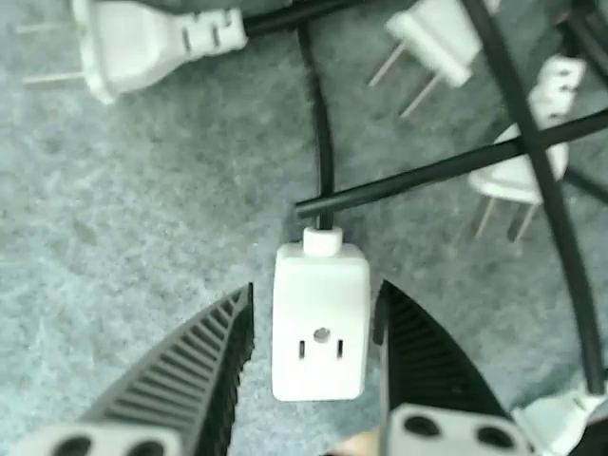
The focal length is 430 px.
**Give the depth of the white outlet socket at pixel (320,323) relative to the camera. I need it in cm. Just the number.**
12.8

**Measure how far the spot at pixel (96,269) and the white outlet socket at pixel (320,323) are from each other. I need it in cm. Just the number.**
7.5

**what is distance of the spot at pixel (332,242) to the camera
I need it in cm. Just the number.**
12.7

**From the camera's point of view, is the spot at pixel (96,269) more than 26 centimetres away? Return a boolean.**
false

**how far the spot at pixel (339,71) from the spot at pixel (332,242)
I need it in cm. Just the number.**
4.8

